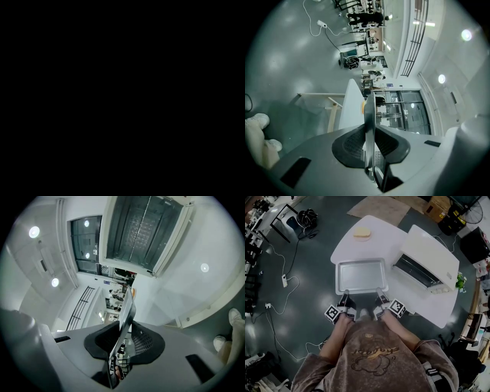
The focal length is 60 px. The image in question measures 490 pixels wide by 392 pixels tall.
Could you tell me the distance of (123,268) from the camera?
0.22 meters

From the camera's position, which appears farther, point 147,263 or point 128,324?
point 147,263

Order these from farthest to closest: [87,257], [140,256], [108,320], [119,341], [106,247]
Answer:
[108,320] > [87,257] > [140,256] > [106,247] > [119,341]

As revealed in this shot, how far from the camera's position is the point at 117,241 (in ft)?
0.62

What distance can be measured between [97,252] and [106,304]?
167.30 inches

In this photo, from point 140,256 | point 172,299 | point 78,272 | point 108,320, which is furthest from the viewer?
point 108,320

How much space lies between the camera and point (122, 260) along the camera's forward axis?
0.22 meters

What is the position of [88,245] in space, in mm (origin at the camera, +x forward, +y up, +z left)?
(2248, 2615, 2034)

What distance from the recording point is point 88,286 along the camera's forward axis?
4.29 meters

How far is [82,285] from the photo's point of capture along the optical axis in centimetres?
424.0

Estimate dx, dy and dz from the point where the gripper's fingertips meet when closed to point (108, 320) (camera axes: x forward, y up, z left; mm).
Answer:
(4757, -2300, 1573)

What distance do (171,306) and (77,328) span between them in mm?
4269

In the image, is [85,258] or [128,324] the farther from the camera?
[85,258]

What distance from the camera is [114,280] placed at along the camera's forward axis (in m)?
3.71

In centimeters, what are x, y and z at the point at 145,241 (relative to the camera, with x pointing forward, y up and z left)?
(17.1, 20.2, -7.3)

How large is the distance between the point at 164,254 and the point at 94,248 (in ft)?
12.14

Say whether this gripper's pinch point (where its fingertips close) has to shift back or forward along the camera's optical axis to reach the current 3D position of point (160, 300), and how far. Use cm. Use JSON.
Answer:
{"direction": "forward", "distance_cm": 8.8}

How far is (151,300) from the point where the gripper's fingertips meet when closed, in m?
0.19

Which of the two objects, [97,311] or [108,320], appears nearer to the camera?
[97,311]

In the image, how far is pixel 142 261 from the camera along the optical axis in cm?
23.8

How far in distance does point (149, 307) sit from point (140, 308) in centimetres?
9.2

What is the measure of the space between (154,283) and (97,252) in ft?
11.65

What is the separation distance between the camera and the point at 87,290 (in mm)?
4028

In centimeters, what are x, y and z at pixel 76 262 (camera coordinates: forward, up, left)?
(299.7, 220.0, 344.0)

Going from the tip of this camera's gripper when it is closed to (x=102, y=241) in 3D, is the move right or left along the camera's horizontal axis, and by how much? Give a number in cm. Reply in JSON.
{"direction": "left", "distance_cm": 7.1}

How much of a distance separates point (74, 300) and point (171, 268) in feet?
16.39

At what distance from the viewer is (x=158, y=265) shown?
0.635 ft
